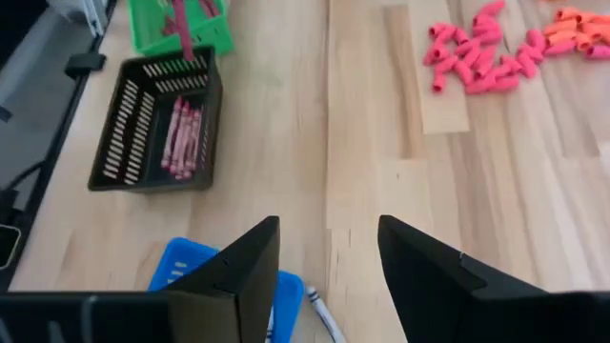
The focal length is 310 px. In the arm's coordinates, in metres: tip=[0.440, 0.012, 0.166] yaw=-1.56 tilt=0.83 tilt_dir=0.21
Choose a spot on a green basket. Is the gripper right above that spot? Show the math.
Green basket: pixel (211, 33)
Spot straight below the gripper: (355, 282)
Gap right in the picture ≈ -0.142 m
Gap up in the picture ≈ 0.266 m
Picture right, in the arm's axes = (cos(yaw), sin(yaw)) = (cos(-1.56), sin(-1.56)) = (0.011, -1.000)
Picture up, in the arm's axes = (-sin(yaw), cos(yaw)) = (1.000, 0.011)
Move = gap right × picture right + gap up × picture up = -0.142 × (0.011, -1.000) + 0.266 × (1.000, 0.011) = (0.264, 0.145) m
Target = tip + move = (0.440, 0.012) + (0.264, 0.145) = (0.704, 0.157) m
Length of the move = √(0.264² + 0.145²) = 0.301 m
Lined up (within 0.02 m)? 0.301 ≥ 0.02, so no
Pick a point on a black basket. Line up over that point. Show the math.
Black basket: pixel (159, 77)
Spot straight below the gripper: (355, 282)
Gap right in the picture ≈ -0.207 m
Gap up in the picture ≈ 0.223 m
Picture right, in the arm's axes = (cos(yaw), sin(yaw)) = (cos(-1.56), sin(-1.56)) = (0.011, -1.000)
Picture up, in the arm's axes = (-sin(yaw), cos(yaw)) = (1.000, 0.011)
Move = gap right × picture right + gap up × picture up = -0.207 × (0.011, -1.000) + 0.223 × (1.000, 0.011) = (0.221, 0.209) m
Target = tip + move = (0.440, 0.012) + (0.221, 0.209) = (0.661, 0.221) m
Length of the move = √(0.221² + 0.209²) = 0.304 m
Lined up before the move (within 0.02 m)? 0.304 ≥ 0.02, so no
